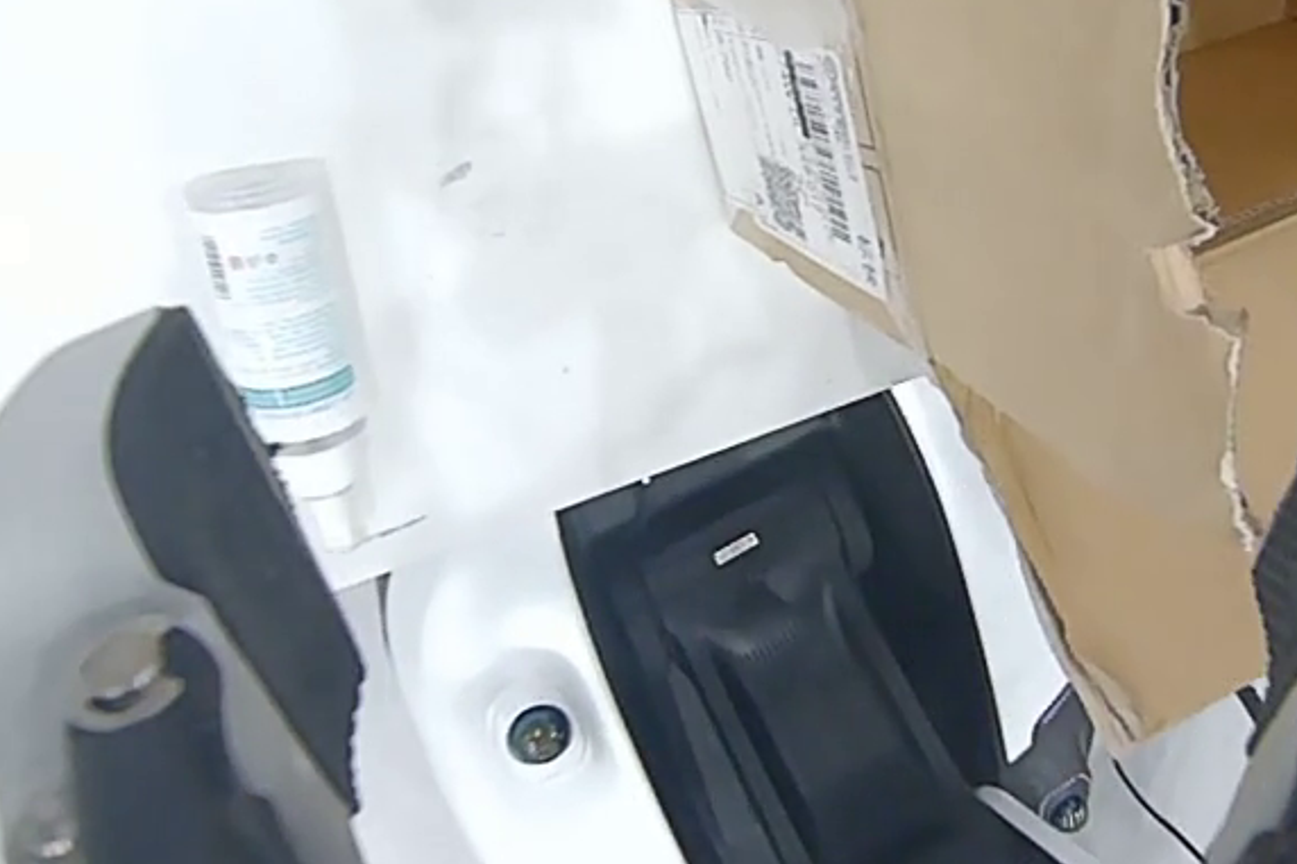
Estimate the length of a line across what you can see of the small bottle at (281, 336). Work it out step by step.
True span: about 13.5 cm
Opposite edges: (253, 166), (315, 537)
Span in pixels = sqrt((315 - 253)^2 + (537 - 166)^2) = 376 px
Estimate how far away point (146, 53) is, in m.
0.34
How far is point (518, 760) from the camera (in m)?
0.80
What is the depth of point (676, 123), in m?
0.42
